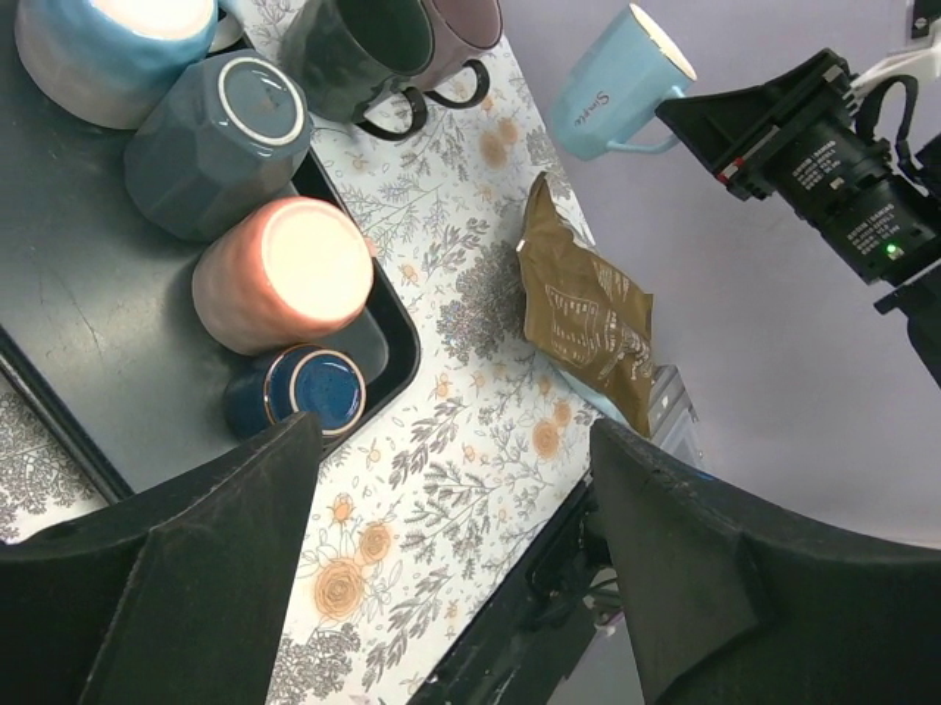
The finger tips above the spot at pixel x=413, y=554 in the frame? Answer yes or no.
yes

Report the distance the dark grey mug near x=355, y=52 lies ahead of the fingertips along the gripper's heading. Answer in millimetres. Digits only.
329

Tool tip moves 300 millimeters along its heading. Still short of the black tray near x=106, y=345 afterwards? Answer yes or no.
no

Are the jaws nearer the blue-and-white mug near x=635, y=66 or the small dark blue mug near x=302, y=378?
small dark blue mug

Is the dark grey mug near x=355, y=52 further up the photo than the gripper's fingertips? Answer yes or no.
yes

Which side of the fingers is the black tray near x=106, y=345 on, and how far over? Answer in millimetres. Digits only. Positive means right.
-204

